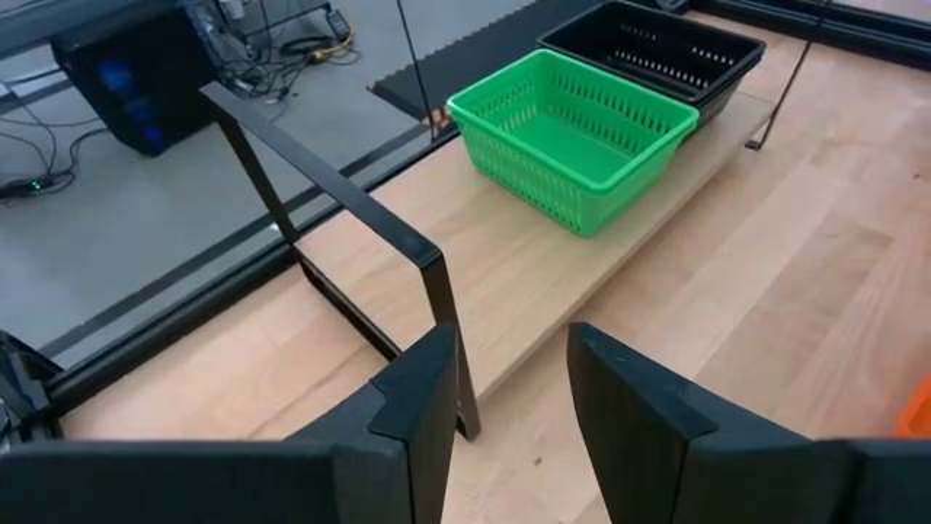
Because of the black frame bar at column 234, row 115, which side of the frame is the risky lane, left or right?
=> Left.
With pixel x increasing to the right, is the black frame bar's x-coordinate minus the image centre's x positive or negative?
=> Negative.
